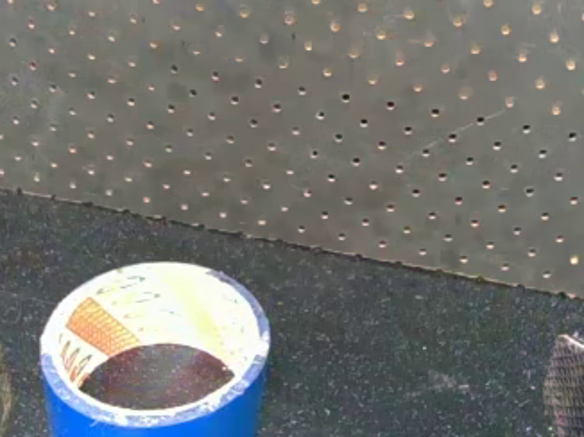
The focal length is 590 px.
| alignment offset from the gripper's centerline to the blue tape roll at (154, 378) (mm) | left 61 and down 145 |
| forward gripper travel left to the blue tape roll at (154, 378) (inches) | 4.8 |
